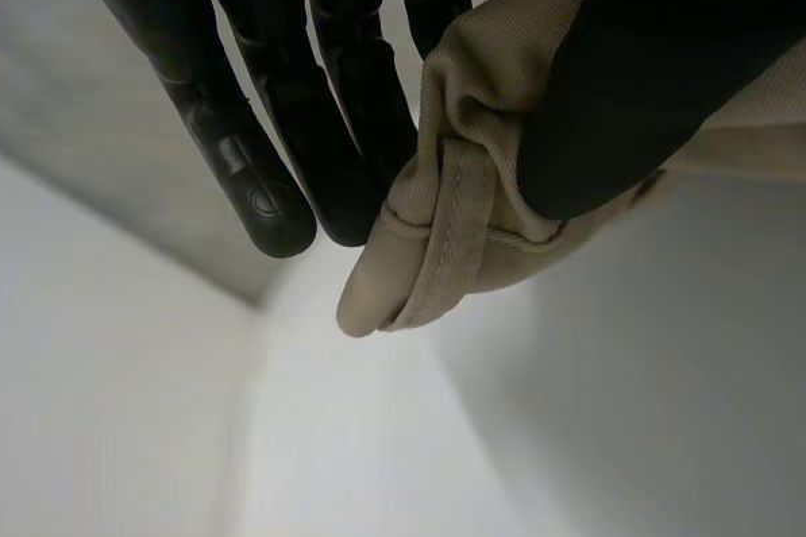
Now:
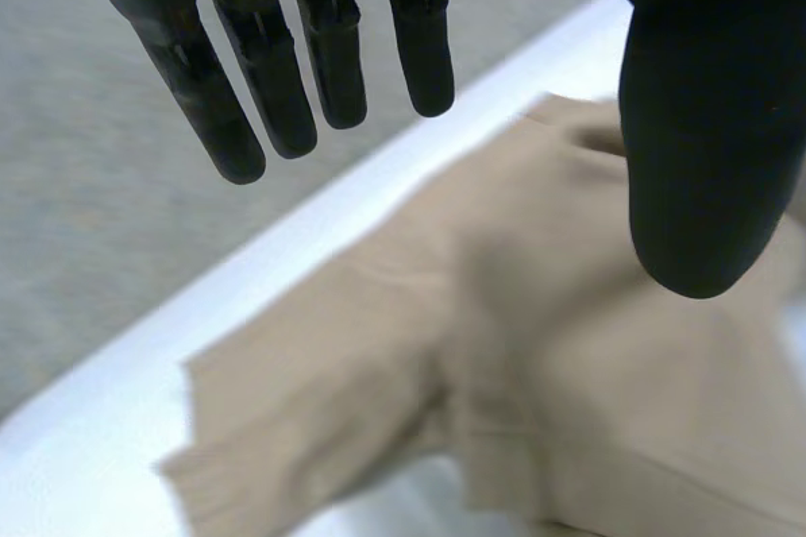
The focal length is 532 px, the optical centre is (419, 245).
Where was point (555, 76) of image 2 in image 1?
out of view
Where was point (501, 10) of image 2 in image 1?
out of view
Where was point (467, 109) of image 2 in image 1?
out of view
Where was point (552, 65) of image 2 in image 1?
out of view
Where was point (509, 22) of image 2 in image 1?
out of view
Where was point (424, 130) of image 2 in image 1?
out of view
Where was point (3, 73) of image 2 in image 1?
out of view
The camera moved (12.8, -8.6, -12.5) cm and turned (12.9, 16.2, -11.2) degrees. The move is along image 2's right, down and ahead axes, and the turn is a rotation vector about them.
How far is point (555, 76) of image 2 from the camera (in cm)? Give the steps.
Match in image 1: out of view, so can't triangulate
Depth: about 77.3 cm
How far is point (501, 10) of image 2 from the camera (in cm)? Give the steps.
Match in image 1: out of view, so can't triangulate
Depth: about 86.3 cm
